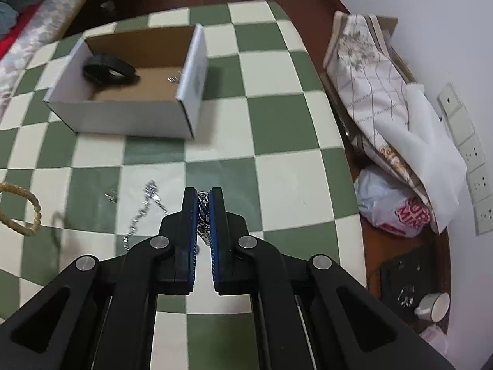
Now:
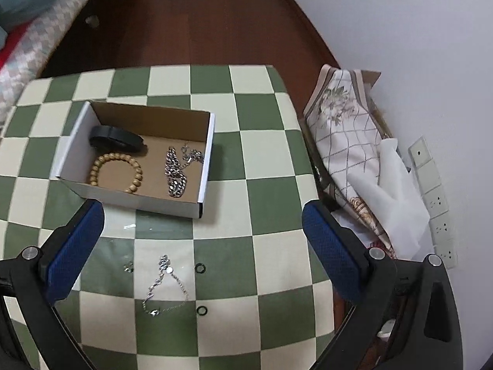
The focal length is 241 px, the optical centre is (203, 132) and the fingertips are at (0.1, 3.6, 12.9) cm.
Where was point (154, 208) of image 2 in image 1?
[143, 130]
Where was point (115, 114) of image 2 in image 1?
[107, 46]
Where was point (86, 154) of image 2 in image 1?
[81, 88]
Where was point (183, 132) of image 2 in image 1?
[175, 56]
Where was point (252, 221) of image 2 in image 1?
[255, 140]
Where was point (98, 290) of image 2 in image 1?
[80, 226]
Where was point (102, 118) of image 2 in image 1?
[95, 49]
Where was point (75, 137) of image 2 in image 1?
[68, 64]
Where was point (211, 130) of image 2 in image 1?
[197, 38]
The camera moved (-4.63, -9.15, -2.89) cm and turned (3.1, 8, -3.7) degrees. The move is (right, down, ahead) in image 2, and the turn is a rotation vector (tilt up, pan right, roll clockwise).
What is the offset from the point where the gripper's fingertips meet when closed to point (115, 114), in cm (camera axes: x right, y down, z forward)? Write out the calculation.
In image 1: (107, 46)
Lens distortion: too large to triangulate
Depth ~ 32.8 cm
Right of the camera ~ -12.4 cm
Down from the camera ~ -2.5 cm
From the fingertips = (right, down, depth) - fingertips = (-12.4, -2.5, 32.8) - (0.1, 3.6, 12.9) = (-12.5, -6.1, 19.9) cm
Is that point where the fingertips would close? no
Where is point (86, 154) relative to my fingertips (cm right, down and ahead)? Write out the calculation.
In image 1: (81, 88)
Lens distortion: too large to triangulate
Depth ~ 31.5 cm
Right of the camera ~ -16.6 cm
Down from the camera ~ 3.1 cm
From the fingertips = (right, down, depth) - fingertips = (-16.6, 3.1, 31.5) - (0.1, 3.6, 12.9) = (-16.7, -0.5, 18.6) cm
Is that point where the fingertips would close? no
